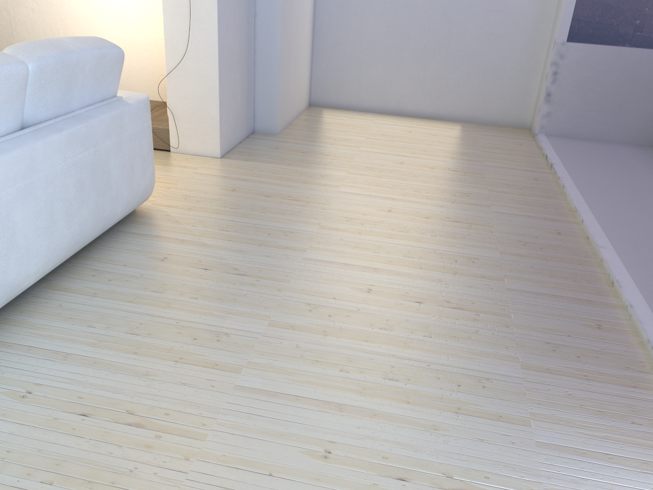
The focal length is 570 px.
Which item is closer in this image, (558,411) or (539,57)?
(558,411)

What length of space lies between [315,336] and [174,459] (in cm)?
68

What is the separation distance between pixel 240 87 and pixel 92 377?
2.67m

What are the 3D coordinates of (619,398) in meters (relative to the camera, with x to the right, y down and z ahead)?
(0.94, 0.49, 1.81)

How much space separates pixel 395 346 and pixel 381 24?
3.79 meters

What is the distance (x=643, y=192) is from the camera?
3.57 metres

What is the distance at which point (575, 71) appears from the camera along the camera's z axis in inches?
179

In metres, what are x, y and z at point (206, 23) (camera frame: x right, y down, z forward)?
(-0.72, -1.33, 3.40)

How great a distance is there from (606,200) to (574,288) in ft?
3.96

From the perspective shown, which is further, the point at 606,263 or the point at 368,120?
the point at 368,120

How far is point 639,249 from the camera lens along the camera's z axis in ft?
9.11

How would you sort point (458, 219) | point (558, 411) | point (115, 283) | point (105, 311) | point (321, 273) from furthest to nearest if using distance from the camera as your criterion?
1. point (458, 219)
2. point (321, 273)
3. point (115, 283)
4. point (105, 311)
5. point (558, 411)

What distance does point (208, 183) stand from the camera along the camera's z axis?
3.32m

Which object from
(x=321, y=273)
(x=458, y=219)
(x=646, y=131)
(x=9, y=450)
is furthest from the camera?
(x=646, y=131)

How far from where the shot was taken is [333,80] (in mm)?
5270

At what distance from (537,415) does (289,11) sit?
3.46 m

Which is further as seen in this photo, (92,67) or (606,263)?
(606,263)

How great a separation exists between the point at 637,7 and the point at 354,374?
296 inches

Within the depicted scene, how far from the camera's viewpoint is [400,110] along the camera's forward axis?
5266 mm

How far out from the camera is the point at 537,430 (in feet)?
5.43

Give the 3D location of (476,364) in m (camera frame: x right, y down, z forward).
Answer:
(0.51, 0.41, 1.92)

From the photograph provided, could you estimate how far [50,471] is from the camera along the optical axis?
4.64ft

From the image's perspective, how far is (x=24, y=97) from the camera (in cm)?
202
